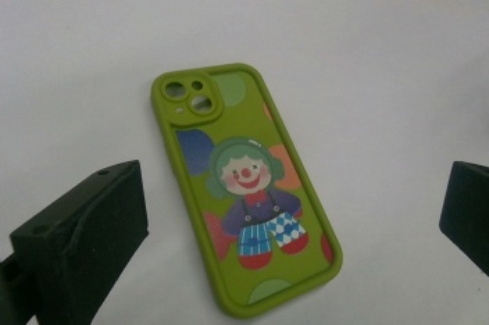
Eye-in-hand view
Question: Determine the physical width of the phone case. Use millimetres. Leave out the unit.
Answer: 76

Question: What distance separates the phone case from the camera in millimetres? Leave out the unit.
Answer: 165

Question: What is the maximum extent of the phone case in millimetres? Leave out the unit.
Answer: 150

